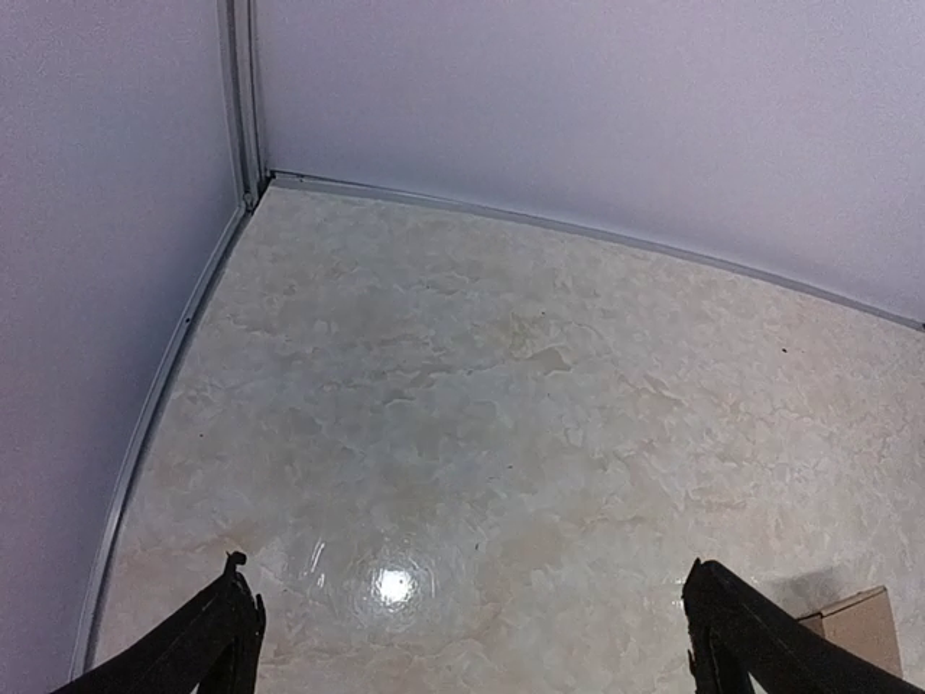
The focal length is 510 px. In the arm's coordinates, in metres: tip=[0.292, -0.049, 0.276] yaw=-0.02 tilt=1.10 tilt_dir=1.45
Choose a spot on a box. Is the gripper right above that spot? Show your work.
Box: pixel (856, 622)
Going straight down, the gripper lands at: (396, 652)
Offset right in the image ≈ 0.369 m
Offset up in the image ≈ -0.031 m (measured in the arm's xy plane; from this camera angle, the point appears above the landing spot)
Image right, in the arm's axes = (cos(yaw), sin(yaw)) = (cos(-0.02), sin(-0.02)) = (1.000, -0.020)
Image up, in the arm's axes = (-sin(yaw), cos(yaw)) = (0.020, 1.000)
Move = offset right * image right + offset up * image up = 0.369 * (1.000, -0.020) + (-0.031) * (0.020, 1.000) = (0.368, -0.038) m
Target = tip + move = (0.292, -0.049) + (0.368, -0.038) = (0.660, -0.087) m
Length of the move = sqrt(0.368^2 + (-0.038)^2) = 0.370 m
Lined up (within 0.02 m)? 0.370 >= 0.02, so no
